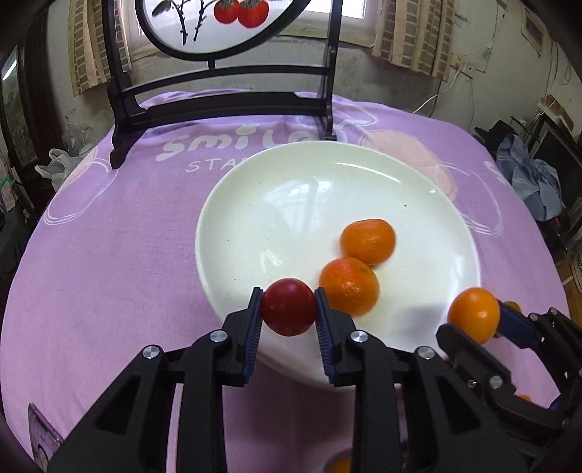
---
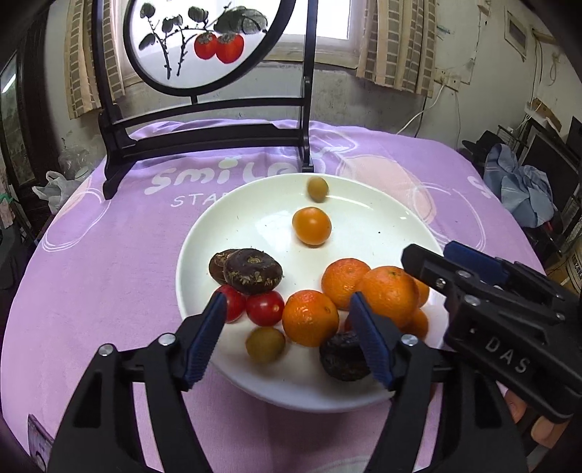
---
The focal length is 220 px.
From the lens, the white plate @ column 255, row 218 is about 9.8 inches away.
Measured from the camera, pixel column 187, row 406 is 4.9 inches away.
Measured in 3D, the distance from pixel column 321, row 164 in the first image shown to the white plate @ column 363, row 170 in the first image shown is 2.1 inches.
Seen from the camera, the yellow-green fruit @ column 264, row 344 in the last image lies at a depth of 5.4 inches.
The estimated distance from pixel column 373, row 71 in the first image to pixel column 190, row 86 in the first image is 30.9 inches.
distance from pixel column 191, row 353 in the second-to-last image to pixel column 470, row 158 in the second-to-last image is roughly 19.9 inches
